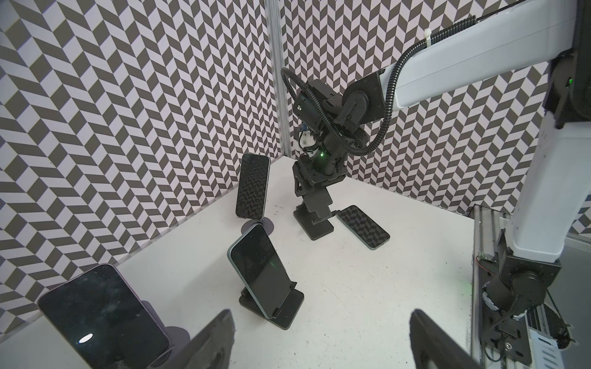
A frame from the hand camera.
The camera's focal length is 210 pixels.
- Between the dark phone at (259, 271) and the black phone stand at (288, 307), which is nearer the lens?
- The dark phone.
- I want to know how far the point at (128, 134) is from the dark phone at (259, 271).
- Approximately 409 millimeters.
- Is the point at (497, 218) less than 1000 millimeters out from the lens?
- Yes.
- Estimate depth: the point at (260, 40).
- Approximately 649 millimeters.
- Camera-to-point at (128, 134) range?
- Approximately 442 millimeters.
- How far does the point at (213, 121) lie from the point of view of this shot?
- Approximately 597 millimeters.
- Range to the point at (134, 339)?
- Approximately 285 millimeters.
